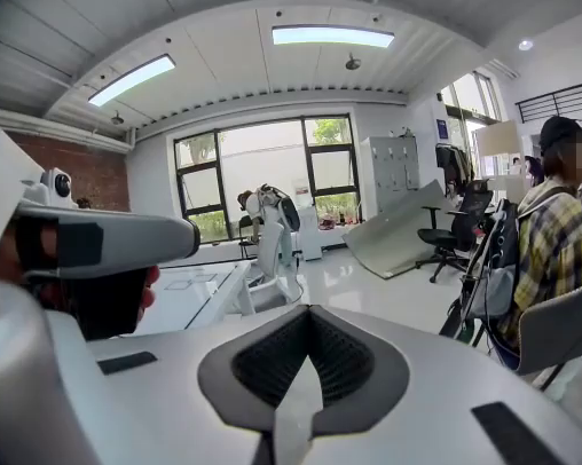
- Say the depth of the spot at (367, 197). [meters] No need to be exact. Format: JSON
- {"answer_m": 2.85}
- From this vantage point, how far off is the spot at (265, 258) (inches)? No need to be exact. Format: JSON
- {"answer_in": 50}
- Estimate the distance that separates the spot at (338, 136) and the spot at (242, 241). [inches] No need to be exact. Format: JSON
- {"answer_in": 107}
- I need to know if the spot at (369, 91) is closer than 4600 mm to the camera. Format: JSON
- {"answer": true}
